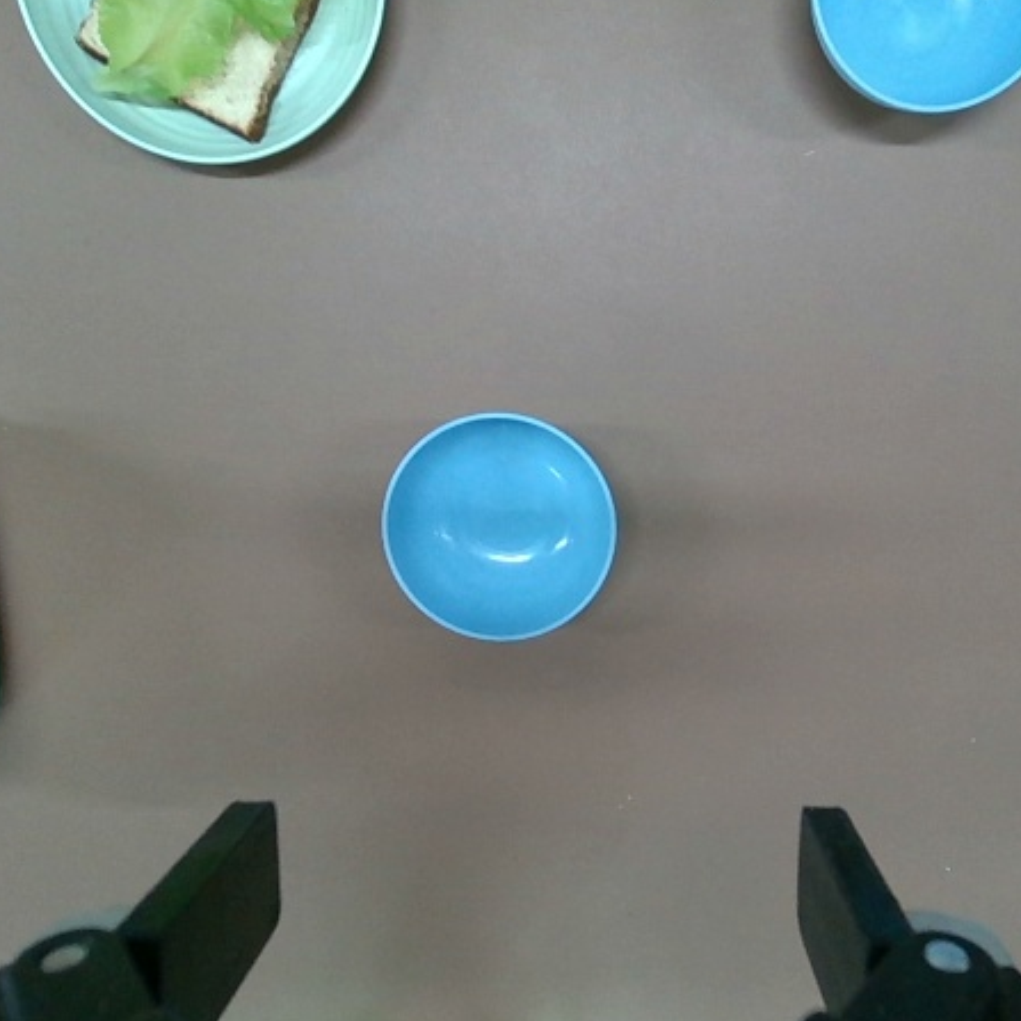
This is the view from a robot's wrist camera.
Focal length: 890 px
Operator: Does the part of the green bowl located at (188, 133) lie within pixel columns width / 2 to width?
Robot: No.
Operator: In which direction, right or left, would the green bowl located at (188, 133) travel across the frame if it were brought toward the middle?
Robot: Right.
